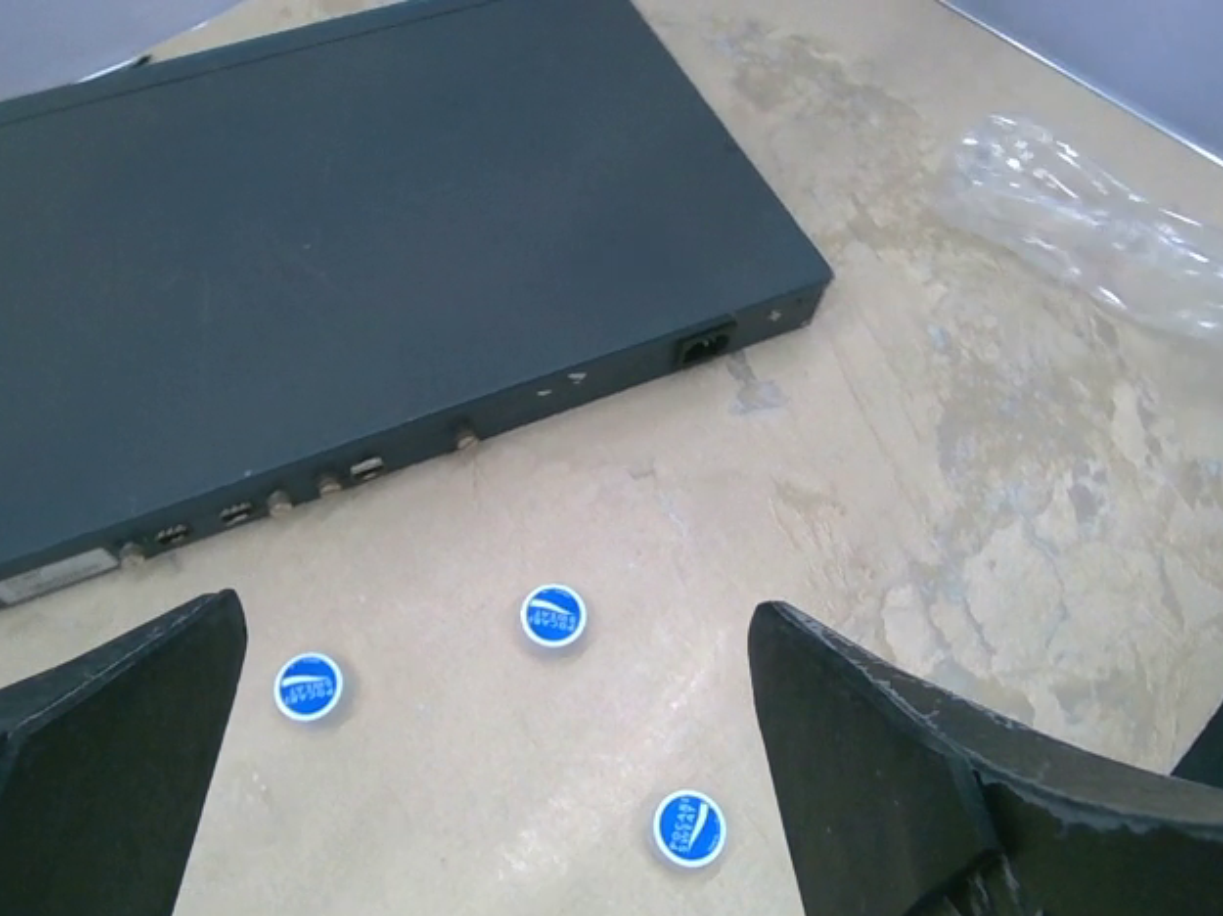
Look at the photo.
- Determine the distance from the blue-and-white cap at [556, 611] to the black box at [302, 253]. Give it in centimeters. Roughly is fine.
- It comes to 22 cm.
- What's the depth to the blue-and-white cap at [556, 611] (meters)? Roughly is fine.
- Depth: 0.37 m.
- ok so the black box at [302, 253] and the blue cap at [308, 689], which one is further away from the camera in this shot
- I'd go with the black box.
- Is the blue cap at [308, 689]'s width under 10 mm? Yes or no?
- no
